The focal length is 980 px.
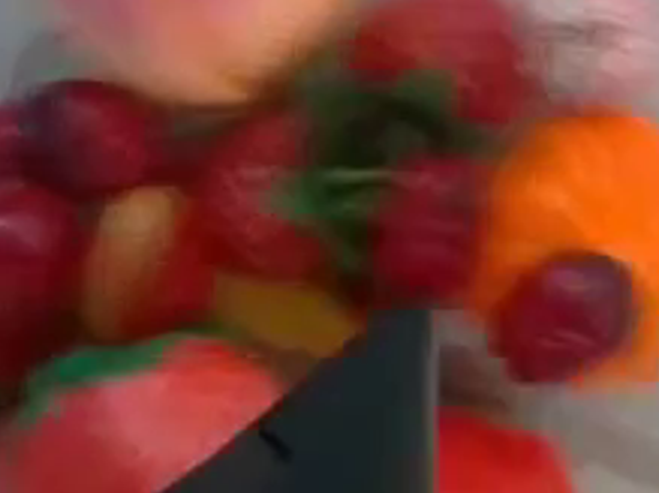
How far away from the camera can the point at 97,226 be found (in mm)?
166

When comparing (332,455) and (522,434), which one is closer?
(332,455)

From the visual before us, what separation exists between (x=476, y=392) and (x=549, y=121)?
6.3cm

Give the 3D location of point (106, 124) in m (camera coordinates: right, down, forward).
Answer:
(-0.035, -0.020, 0.166)

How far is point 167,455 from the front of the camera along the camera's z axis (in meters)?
0.160

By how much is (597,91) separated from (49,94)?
0.306 feet

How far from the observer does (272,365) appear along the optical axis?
0.181 metres

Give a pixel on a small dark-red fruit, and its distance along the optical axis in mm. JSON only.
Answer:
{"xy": [561, 314], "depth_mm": 166}

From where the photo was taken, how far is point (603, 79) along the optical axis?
0.171 m

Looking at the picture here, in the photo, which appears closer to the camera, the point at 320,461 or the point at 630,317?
the point at 320,461

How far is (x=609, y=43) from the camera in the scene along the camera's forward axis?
16.8 cm

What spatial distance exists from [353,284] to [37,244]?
0.172 ft

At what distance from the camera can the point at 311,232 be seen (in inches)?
6.74

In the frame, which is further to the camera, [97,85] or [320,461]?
[97,85]

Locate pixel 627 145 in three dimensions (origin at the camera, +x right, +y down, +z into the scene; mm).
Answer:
(53, -18, 168)

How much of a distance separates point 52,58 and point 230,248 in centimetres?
5.8

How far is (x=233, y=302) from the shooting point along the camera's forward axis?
0.576ft

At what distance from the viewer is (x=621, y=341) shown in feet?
0.554
